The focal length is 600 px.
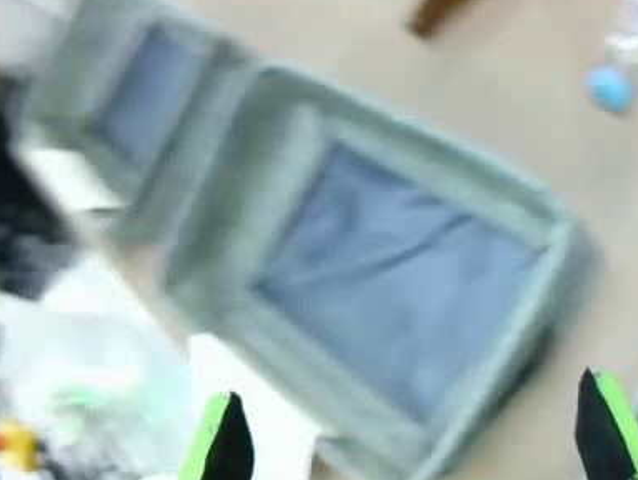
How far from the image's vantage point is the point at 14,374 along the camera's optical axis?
0.712 metres

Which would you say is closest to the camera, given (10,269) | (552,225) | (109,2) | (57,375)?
(552,225)

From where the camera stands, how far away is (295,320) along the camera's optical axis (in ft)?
1.706

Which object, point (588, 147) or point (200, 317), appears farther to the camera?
point (200, 317)

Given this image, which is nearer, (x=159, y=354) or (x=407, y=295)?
(x=407, y=295)

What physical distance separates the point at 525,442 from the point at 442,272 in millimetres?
144

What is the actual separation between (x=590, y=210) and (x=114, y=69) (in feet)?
1.944

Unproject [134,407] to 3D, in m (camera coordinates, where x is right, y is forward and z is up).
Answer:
(-0.258, 0.791, -0.226)

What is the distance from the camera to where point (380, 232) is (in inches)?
19.58

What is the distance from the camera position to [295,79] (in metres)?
0.470

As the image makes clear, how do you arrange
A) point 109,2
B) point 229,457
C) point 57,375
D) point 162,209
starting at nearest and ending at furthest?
point 229,457, point 162,209, point 109,2, point 57,375

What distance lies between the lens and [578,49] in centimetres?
45.7

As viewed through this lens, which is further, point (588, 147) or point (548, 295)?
point (588, 147)

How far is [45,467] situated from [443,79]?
779 millimetres

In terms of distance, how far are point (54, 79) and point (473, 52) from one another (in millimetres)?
502

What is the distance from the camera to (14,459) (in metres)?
0.820

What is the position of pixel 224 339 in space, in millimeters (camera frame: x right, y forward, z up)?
(-79, 494, -81)

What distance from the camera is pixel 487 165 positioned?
1.208 feet

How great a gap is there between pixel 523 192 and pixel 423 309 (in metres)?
0.137

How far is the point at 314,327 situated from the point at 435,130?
0.208 meters

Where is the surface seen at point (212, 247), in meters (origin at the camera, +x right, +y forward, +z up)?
(-0.095, 0.534, -0.006)

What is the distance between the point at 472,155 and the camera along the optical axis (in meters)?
0.370

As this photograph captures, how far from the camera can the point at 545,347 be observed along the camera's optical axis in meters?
0.403
